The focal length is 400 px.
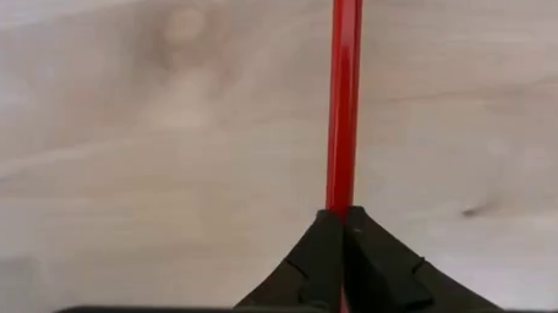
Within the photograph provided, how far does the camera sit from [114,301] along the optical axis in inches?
7.50

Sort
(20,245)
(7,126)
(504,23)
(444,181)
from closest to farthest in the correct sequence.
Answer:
(504,23), (444,181), (7,126), (20,245)

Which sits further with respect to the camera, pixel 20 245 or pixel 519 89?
pixel 20 245

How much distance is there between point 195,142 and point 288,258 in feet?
0.294

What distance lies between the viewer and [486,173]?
0.457 feet

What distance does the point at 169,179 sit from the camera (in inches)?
6.33

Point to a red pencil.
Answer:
(344, 66)

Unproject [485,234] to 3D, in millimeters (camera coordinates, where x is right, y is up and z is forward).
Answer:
(79, -30, 148)

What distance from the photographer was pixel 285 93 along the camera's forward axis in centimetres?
14.1

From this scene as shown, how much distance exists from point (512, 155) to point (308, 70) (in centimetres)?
7.8

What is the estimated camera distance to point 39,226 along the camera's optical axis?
18.1 cm

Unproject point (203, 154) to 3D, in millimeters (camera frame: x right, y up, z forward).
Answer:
(-29, 1, 155)

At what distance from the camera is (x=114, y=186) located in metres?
0.166

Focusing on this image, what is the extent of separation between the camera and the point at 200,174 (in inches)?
6.22

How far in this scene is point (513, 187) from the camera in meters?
0.139

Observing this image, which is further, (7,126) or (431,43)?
(7,126)

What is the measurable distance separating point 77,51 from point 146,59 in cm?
2.7
